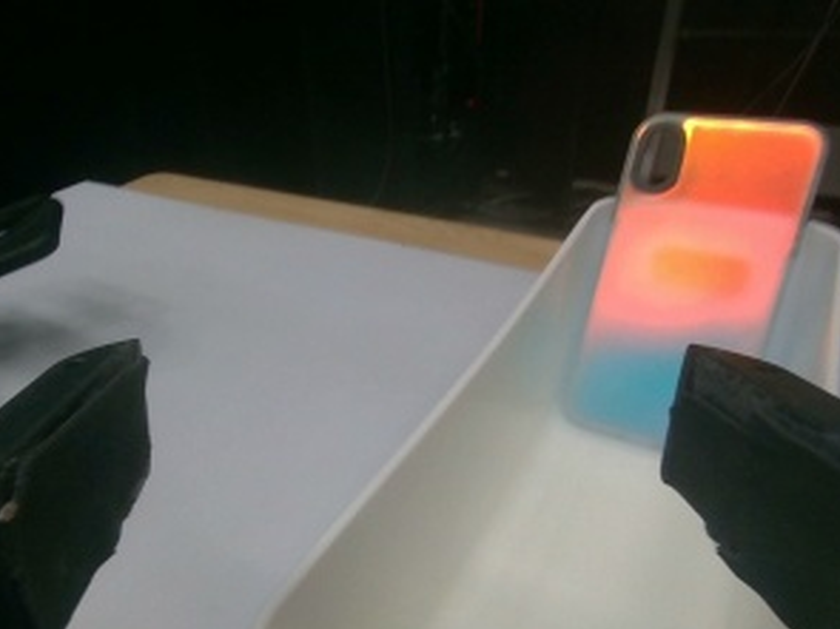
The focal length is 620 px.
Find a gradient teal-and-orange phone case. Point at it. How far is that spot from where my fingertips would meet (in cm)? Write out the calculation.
Where the fingertips would meet: pixel (392, 375), depth ≈ 11.2 cm
Gradient teal-and-orange phone case: pixel (718, 177), depth ≈ 26.6 cm
Forward = object depth - fingertip depth = 26.6 - 11.2 = 15.4 cm
Right of the fingertips ≈ 15.3 cm
Down from the fingertips ≈ -7.6 cm
Straight-line distance = √(forward² + right² + down²) = √(15.4² + 15.3² + (-7.6)²) = 23.0 cm
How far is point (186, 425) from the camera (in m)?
0.327
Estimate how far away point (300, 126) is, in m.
1.615
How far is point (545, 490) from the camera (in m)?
0.269
